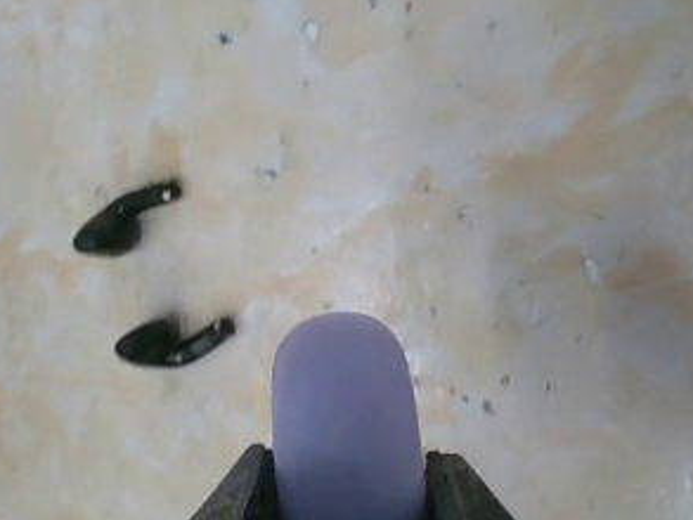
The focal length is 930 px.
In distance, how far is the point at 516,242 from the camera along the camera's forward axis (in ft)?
0.638

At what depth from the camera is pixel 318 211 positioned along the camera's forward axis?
0.728ft

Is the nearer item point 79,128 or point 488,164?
point 488,164

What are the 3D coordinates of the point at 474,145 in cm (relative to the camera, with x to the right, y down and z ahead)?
(2.7, -2.4, 19.8)

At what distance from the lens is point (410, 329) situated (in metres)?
0.211

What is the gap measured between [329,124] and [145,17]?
6.3cm

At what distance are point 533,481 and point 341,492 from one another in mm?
94

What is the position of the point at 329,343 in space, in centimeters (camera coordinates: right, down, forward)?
(-0.2, 1.2, 12.6)

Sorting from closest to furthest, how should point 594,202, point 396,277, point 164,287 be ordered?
point 594,202 < point 396,277 < point 164,287

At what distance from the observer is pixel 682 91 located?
0.173 metres

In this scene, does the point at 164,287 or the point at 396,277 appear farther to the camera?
the point at 164,287

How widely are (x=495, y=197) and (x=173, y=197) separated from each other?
0.089 meters

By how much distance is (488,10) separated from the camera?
0.631ft

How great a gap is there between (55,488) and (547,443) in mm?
168

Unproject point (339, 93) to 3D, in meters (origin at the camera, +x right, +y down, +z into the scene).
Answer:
(-0.001, -0.037, 0.215)

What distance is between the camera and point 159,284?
254 mm

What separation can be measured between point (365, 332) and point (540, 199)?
0.076 m

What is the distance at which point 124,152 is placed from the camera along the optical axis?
0.255 metres

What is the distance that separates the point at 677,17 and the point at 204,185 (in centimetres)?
12.1

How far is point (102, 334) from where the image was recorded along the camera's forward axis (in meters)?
0.269

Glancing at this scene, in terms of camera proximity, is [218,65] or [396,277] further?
[218,65]

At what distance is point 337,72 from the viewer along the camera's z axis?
21.4 centimetres

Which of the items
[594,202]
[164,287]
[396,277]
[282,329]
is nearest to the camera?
[594,202]
